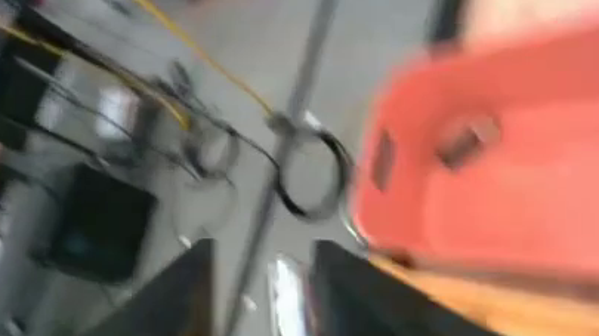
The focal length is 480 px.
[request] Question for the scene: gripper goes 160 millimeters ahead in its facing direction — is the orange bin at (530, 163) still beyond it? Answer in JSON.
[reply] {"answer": true}
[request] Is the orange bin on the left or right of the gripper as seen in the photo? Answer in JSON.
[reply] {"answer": "right"}
